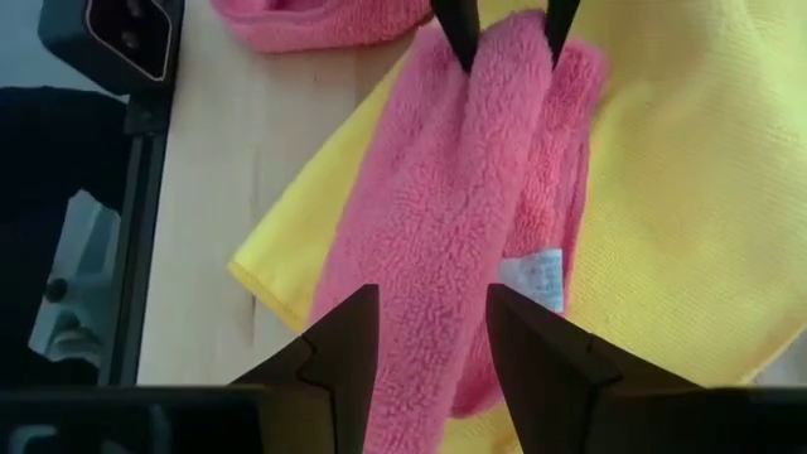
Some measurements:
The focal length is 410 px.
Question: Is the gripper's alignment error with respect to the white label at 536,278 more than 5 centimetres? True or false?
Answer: false

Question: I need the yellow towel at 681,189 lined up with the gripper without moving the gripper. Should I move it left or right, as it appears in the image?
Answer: left

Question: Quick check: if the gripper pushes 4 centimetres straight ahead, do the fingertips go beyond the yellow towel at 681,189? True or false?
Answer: false

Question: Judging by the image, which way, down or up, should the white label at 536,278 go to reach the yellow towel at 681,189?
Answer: up

